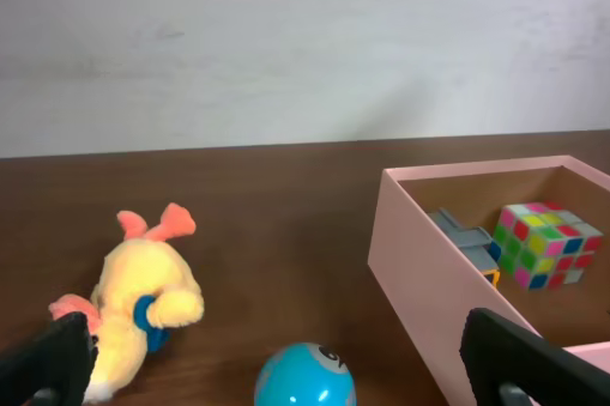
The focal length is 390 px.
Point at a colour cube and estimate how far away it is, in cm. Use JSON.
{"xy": [545, 244], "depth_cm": 32.8}
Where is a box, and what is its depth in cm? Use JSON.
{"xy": [598, 317], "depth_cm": 32.5}
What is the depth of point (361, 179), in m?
0.534
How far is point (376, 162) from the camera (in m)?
0.580
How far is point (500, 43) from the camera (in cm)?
61.2
